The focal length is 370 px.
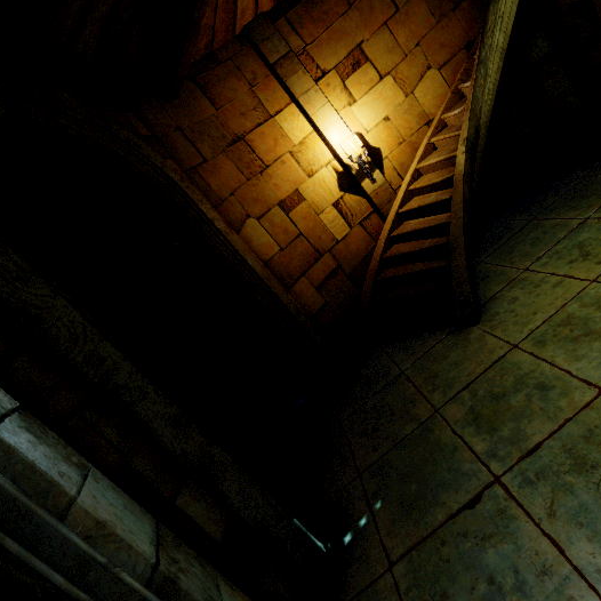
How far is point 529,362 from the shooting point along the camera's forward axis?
3583 mm

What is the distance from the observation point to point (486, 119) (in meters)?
4.70

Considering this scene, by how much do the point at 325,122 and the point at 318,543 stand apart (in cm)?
660

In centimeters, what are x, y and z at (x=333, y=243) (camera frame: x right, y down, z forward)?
(66, -112, 709)

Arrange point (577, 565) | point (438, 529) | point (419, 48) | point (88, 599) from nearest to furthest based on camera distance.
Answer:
point (88, 599)
point (577, 565)
point (438, 529)
point (419, 48)

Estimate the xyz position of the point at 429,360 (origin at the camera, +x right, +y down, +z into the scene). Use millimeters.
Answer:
(1748, 800, 4851)

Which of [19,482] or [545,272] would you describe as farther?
[545,272]

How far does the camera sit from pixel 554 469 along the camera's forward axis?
2.64m

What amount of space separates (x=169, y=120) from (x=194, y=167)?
844 millimetres

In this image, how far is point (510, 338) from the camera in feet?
13.3

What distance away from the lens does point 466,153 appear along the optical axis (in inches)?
186

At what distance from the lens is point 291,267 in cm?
656

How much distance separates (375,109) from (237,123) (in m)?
2.71

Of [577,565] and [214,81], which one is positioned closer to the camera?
[577,565]

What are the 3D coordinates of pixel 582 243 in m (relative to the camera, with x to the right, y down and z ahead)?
(3.65, -0.74, 4.47)

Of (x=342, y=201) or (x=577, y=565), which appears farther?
(x=342, y=201)

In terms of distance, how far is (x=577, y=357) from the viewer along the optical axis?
127 inches

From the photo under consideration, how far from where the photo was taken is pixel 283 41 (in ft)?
21.5

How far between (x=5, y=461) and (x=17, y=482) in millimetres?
79

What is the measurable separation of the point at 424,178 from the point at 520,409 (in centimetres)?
460

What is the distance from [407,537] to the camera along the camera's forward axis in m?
3.08

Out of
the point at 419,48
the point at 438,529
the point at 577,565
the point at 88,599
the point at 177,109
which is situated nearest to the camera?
the point at 88,599

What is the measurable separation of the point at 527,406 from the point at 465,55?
6402 mm
